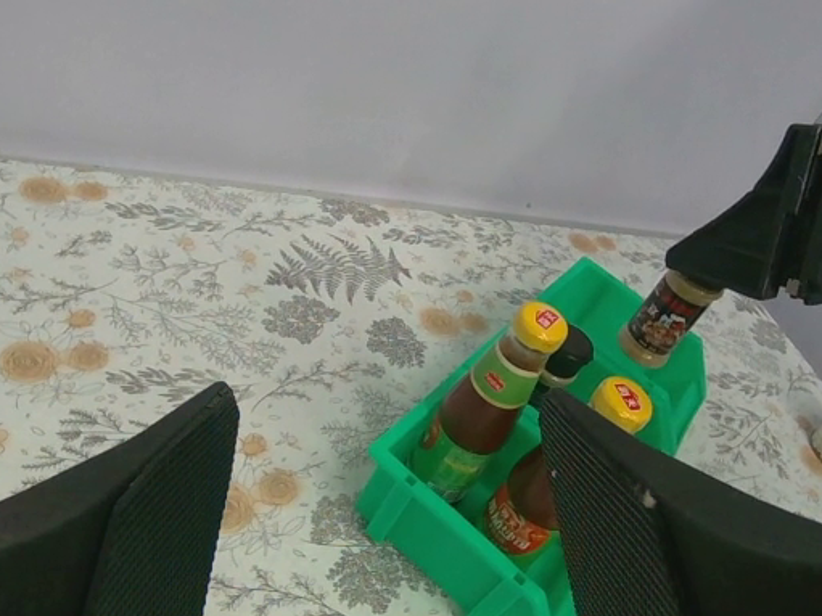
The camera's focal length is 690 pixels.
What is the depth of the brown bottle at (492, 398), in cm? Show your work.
Physical span ≈ 4.3 cm
Opposite edges: (464, 377), (517, 417)
Span in the image = sqrt((517 - 464)^2 + (417 - 377)^2) = 66 px
Distance = focal length * physical span / span in the image = 690 * 4.3 / 66 = 45.0 cm
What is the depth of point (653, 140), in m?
0.860
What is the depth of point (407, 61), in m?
0.696
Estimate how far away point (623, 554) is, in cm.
9.7
